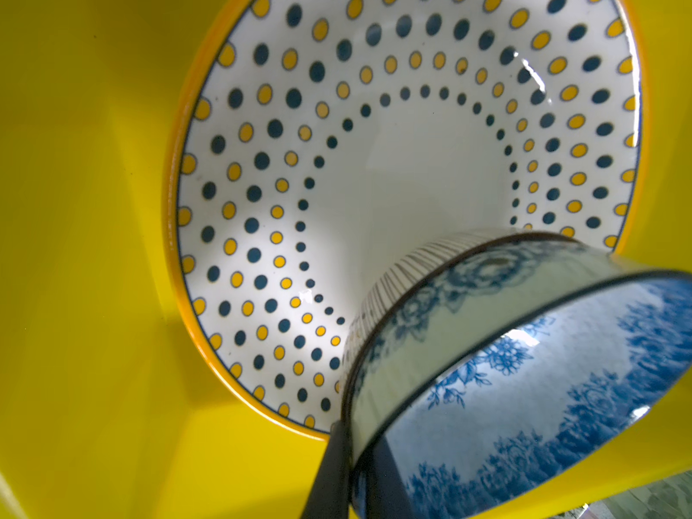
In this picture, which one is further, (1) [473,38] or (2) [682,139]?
(2) [682,139]

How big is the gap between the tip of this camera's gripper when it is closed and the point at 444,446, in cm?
6.1

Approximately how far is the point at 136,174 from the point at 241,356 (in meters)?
0.093

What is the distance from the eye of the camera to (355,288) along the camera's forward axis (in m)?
0.148

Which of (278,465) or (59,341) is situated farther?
(278,465)

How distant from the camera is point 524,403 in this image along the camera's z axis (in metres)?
0.128

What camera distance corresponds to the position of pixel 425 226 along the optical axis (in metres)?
0.145

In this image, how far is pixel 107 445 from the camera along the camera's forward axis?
0.359 ft

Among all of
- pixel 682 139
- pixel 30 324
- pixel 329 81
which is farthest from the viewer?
pixel 682 139

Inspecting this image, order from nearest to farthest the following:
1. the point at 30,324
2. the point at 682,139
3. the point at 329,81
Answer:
the point at 30,324 → the point at 329,81 → the point at 682,139

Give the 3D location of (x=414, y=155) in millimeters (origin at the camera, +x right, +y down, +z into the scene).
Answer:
(31, -43, 131)

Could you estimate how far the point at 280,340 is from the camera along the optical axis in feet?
0.457

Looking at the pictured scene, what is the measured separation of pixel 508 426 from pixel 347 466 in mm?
95

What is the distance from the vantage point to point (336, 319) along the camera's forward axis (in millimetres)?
151

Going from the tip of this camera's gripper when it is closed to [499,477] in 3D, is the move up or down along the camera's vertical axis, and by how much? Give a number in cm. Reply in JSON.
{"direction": "down", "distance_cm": 3.6}

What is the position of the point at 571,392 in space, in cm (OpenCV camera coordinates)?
(9.5, 5.2, 11.9)

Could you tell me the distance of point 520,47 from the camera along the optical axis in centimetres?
11.8

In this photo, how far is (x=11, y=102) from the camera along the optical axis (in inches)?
3.30

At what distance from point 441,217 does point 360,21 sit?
0.084 m

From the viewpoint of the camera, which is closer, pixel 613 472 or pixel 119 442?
pixel 119 442

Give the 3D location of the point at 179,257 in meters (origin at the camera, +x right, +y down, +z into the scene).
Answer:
(-0.054, 0.000, 0.097)

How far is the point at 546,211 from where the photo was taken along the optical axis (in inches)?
6.10

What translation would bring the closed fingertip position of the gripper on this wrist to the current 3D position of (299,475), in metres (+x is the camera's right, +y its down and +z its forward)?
(-0.025, 0.051, 0.055)

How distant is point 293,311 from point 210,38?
10.1cm

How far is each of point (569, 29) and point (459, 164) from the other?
5.7 centimetres

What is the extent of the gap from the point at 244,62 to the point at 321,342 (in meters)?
0.115

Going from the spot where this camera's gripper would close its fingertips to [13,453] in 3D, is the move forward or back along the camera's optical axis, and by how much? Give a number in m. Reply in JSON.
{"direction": "back", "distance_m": 0.018}
